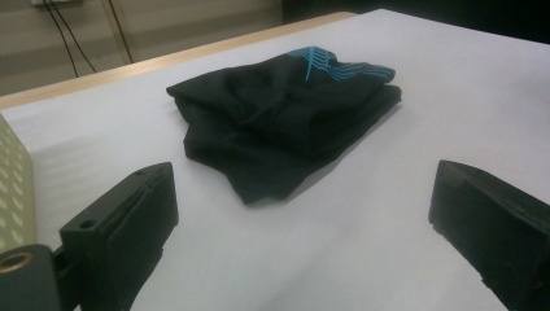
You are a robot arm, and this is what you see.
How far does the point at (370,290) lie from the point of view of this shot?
15.0 centimetres
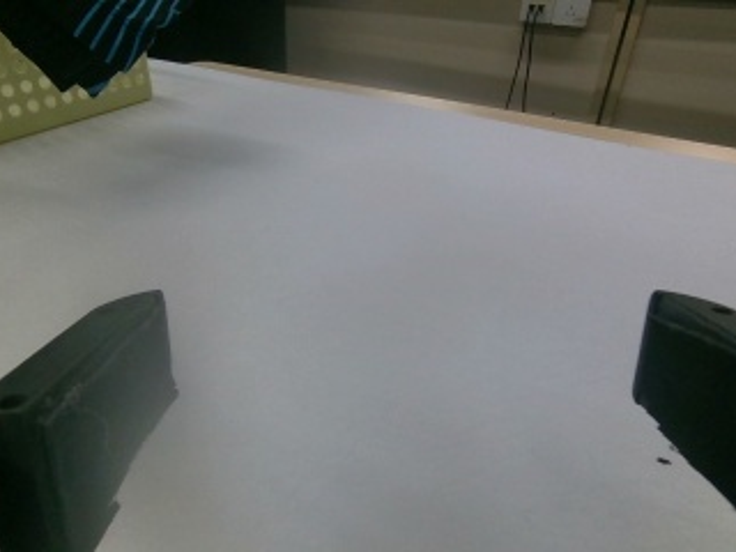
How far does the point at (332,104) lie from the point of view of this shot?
47.4 centimetres
